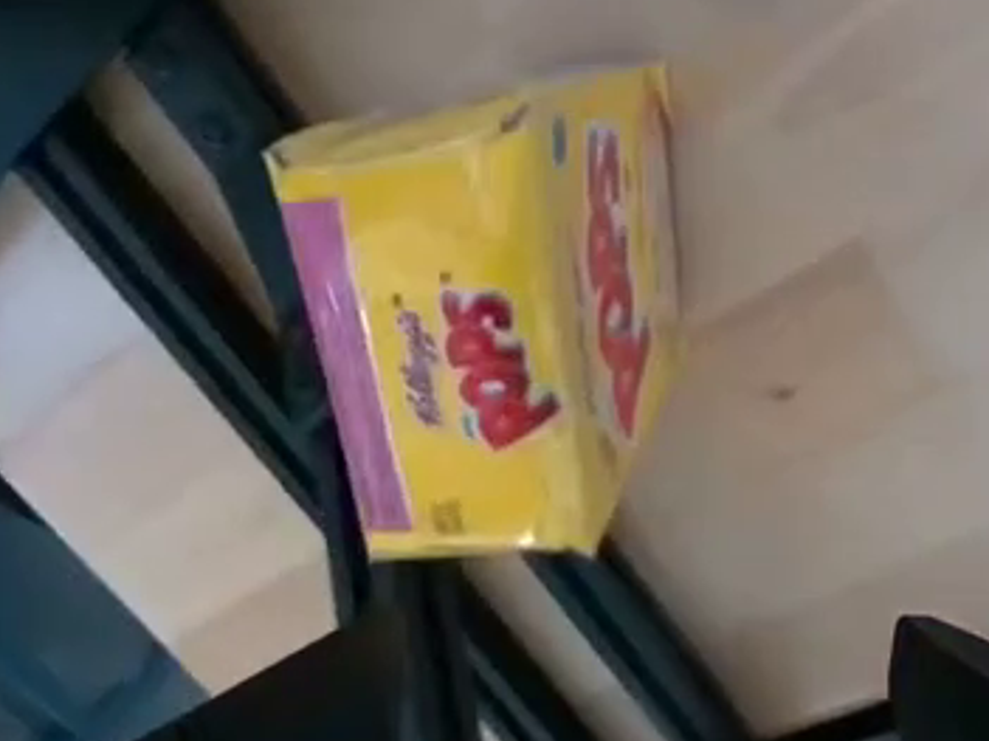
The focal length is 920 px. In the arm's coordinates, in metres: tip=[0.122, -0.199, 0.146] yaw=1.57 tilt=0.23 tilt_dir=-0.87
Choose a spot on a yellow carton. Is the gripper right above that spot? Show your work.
Yellow carton: pixel (483, 316)
Spot straight below the gripper: (702, 288)
Offset right in the picture: about -0.028 m
Offset up in the picture: about 0.030 m (as if seen from straight overhead; perspective puts the point's pixel below the landing spot)
Picture right, in the arm's axes = (cos(yaw), sin(yaw)) = (cos(1.57), sin(1.57)) = (0.001, 1.000)
Picture up, in the arm's axes = (-sin(yaw), cos(yaw)) = (-1.000, 0.001)
Move = offset right * picture right + offset up * picture up = -0.028 * (0.001, 1.000) + 0.030 * (-1.000, 0.001) = (-0.030, -0.028) m
Goal = tip + move = (0.122, -0.199) + (-0.030, -0.028) = (0.092, -0.227) m
Length of the move = sqrt((-0.030)^2 + (-0.028)^2) = 0.041 m
Lined up (within 0.02 m)? 0.041 >= 0.02, so no
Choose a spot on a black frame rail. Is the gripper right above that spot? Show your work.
Black frame rail: pixel (207, 331)
Spot straight below the gripper: (702, 288)
Offset right in the picture: about -0.144 m
Offset up in the picture: about -0.016 m
Picture right, in the arm's axes = (cos(yaw), sin(yaw)) = (cos(1.57), sin(1.57)) = (0.001, 1.000)
Picture up, in the arm's axes = (-sin(yaw), cos(yaw)) = (-1.000, 0.001)
Move = offset right * picture right + offset up * picture up = -0.144 * (0.001, 1.000) + (-0.016) * (-1.000, 0.001) = (0.016, -0.144) m
Goal = tip + move = (0.122, -0.199) + (0.016, -0.144) = (0.138, -0.343) m
Length of the move = sqrt(0.016^2 + (-0.144)^2) = 0.145 m
Lined up (within 0.02 m)? 0.145 >= 0.02, so no
